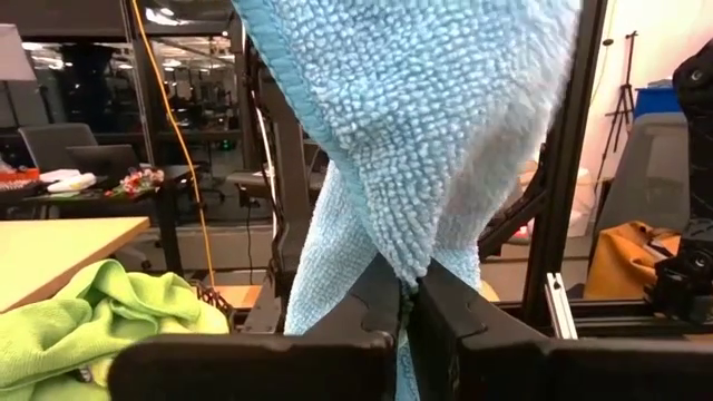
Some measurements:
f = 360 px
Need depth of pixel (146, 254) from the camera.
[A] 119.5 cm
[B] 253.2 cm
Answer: B
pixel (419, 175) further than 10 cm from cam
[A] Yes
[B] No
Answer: B
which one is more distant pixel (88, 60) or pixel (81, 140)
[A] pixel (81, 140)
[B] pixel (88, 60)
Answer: B
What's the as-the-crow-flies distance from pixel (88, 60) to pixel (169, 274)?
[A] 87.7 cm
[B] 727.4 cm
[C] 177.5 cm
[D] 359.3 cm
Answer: D
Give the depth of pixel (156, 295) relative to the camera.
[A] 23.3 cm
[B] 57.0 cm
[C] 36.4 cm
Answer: C
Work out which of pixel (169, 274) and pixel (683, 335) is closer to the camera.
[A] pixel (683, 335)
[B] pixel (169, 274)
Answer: B
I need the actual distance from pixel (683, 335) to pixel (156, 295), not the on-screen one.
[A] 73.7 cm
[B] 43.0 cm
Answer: A
